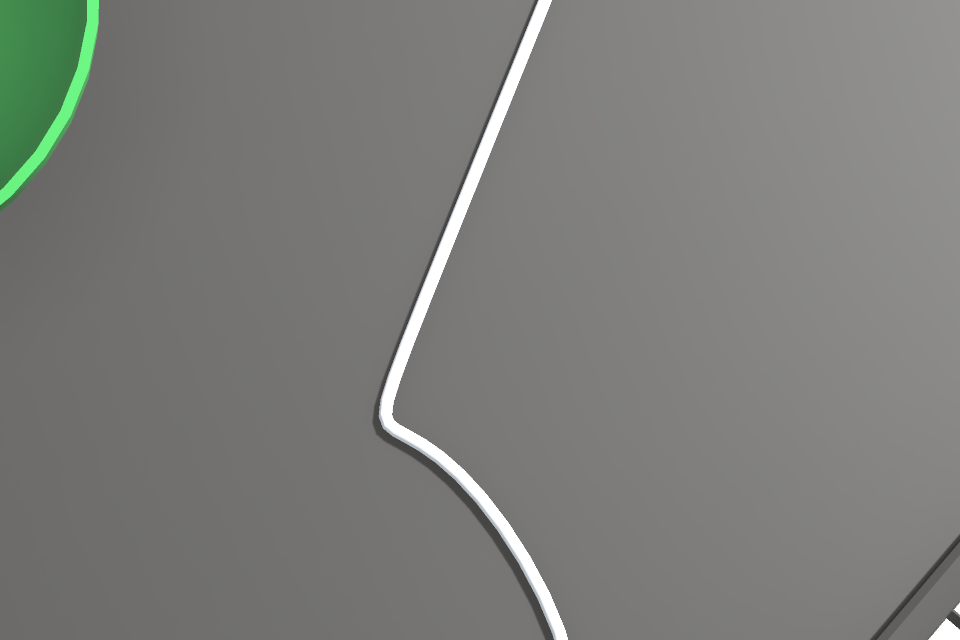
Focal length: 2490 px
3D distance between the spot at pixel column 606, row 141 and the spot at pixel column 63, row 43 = 5.8 inches
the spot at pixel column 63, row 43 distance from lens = 25.8 inches
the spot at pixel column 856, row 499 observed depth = 25.6 inches
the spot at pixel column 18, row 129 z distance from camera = 25.9 inches
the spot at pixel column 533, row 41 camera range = 26.5 inches
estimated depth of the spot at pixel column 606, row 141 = 26.4 inches
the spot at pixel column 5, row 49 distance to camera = 26.4 inches
